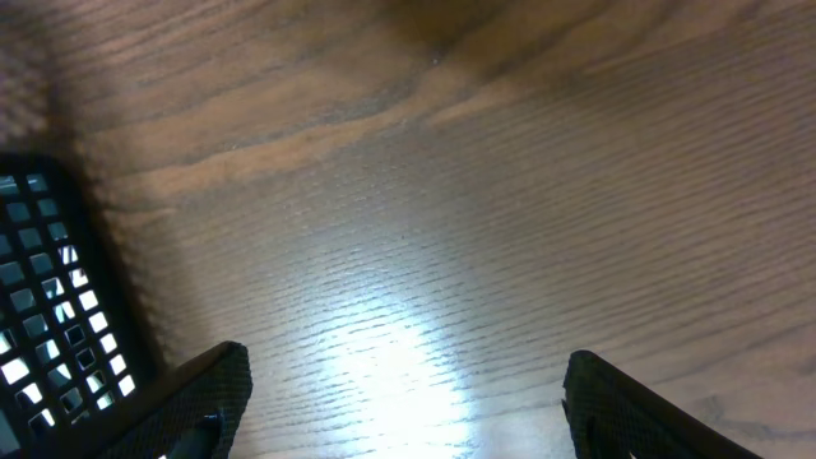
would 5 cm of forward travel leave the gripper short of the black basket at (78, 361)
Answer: Yes
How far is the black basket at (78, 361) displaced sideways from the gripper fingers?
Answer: Left 15.1 cm
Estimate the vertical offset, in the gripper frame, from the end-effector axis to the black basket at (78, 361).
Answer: Down 6.4 cm
